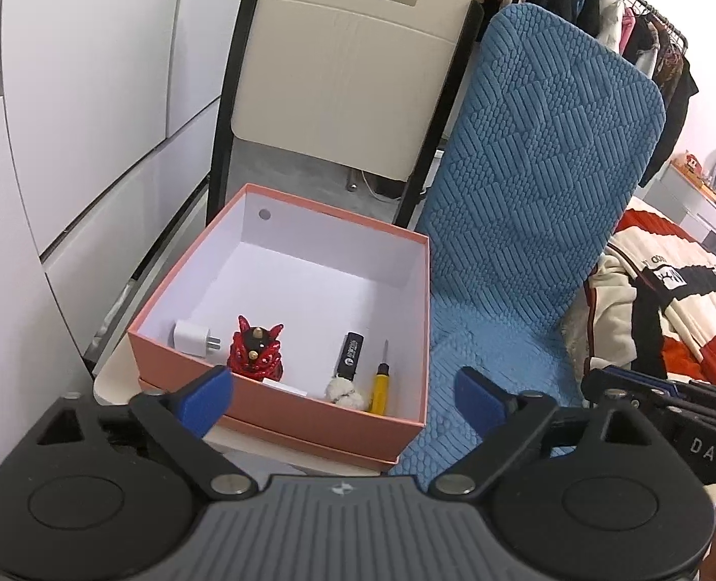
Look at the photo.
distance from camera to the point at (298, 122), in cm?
54.4 cm
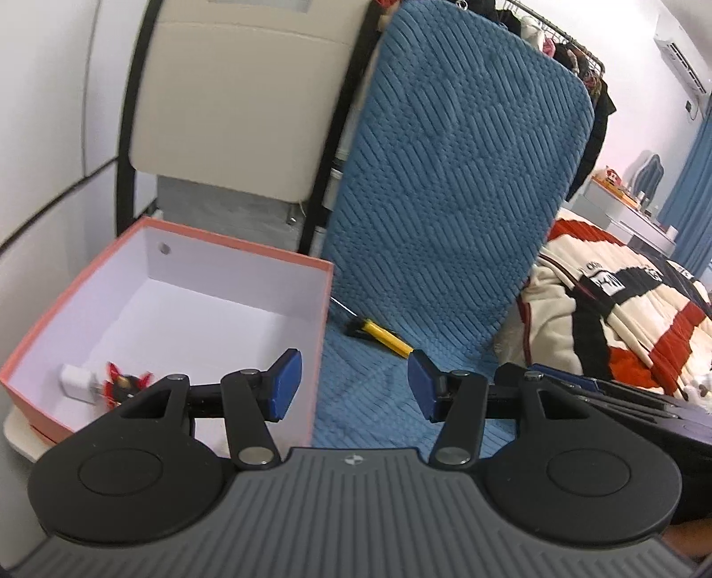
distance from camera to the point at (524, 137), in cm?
41.8 cm
